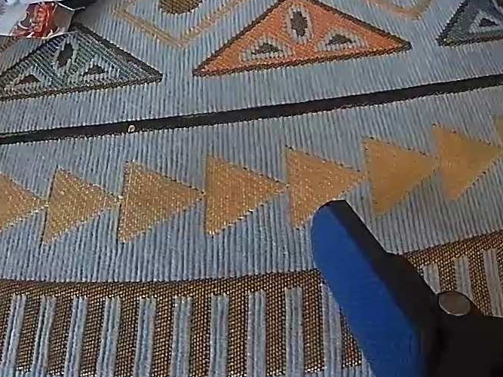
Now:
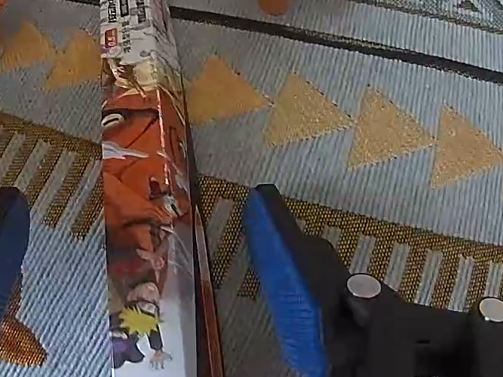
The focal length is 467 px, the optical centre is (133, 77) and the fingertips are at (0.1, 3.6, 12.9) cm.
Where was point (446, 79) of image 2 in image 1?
[63, 146]
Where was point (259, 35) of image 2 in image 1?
out of view
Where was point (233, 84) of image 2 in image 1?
out of view
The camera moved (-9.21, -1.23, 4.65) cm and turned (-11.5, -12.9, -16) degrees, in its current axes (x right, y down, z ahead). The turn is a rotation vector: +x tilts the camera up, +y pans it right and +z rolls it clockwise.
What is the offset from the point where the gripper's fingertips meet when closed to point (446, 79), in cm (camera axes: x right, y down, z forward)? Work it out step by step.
Same point in image 1: (63, 146)
Lens distortion: too large to triangulate
Estimated depth ≈ 12.8 cm
Right of the camera ≈ 10.3 cm
Down from the camera ≈ 0.1 cm
Offset = (right, down, depth) − fingertips = (10.3, 0.1, 12.8) − (0.1, 3.6, 12.9) = (10.2, -3.5, -0.1) cm
Between the fingers? no
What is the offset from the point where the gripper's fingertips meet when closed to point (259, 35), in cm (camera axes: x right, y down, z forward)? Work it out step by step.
Same point in image 1: out of view, so can't triangulate
Estimated depth ≈ 15.8 cm
Right of the camera ≈ 4.4 cm
Down from the camera ≈ -1.5 cm
Offset = (right, down, depth) − fingertips = (4.4, -1.5, 15.8) − (0.1, 3.6, 12.9) = (4.3, -5.1, 2.9) cm
Between the fingers? no
